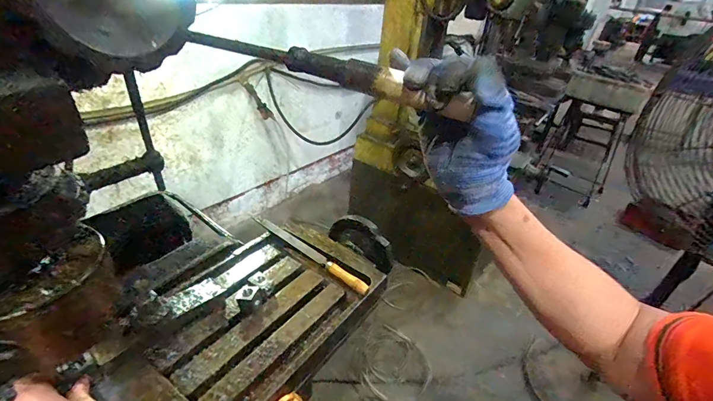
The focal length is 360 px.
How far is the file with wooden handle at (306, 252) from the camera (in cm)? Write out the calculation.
Edge pixels: (257, 217), (367, 292)
Real size: about 24.0 cm
Size in the image = sqrt((367 - 257)^2 + (292 - 217)^2) = 133 px
Distance from the camera = focal length * real size / size in the image = 360 * 24.0 / 133 = 65.0 cm
